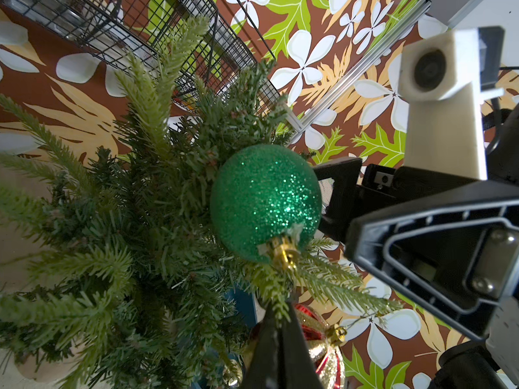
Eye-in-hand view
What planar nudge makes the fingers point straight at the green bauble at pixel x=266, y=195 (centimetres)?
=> Left by 0.6 centimetres; up by 4.3 centimetres
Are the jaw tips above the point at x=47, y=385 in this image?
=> Yes
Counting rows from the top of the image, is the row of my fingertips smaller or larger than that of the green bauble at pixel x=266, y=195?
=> Larger
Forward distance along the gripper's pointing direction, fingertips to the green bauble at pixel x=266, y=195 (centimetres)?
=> 2.5 centimetres
